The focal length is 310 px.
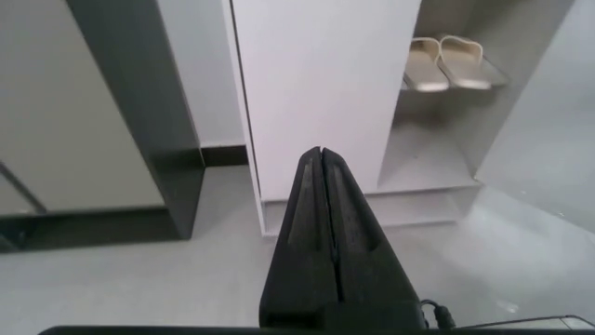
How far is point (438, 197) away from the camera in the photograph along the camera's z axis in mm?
889

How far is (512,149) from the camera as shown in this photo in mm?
665

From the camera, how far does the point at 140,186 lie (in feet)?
2.175

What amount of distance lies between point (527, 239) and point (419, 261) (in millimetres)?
313

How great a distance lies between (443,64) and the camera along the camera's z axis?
2.180 feet

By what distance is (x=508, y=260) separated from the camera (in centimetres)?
79.7

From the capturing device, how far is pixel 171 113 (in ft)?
2.495

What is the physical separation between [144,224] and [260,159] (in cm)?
38.4

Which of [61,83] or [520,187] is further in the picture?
[520,187]

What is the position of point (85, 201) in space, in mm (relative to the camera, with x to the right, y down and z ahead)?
(-475, 65, 691)

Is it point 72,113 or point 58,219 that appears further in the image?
point 58,219

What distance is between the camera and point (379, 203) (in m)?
0.882

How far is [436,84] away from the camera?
59.5 centimetres

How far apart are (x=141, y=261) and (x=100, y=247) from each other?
0.429ft

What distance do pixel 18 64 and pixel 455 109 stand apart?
0.956 meters

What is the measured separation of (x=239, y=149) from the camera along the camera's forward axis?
1.014m

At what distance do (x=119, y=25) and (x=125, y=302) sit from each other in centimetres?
61.3

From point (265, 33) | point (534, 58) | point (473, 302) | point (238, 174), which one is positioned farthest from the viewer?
point (238, 174)

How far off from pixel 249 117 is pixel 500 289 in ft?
2.382

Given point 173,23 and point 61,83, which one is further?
point 173,23

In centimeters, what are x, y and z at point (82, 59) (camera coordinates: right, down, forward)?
(-32.0, -17.0, 45.9)

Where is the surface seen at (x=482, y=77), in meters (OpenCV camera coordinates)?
(0.378, -0.191, 0.618)

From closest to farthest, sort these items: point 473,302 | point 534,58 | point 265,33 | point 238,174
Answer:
point 265,33 → point 534,58 → point 473,302 → point 238,174
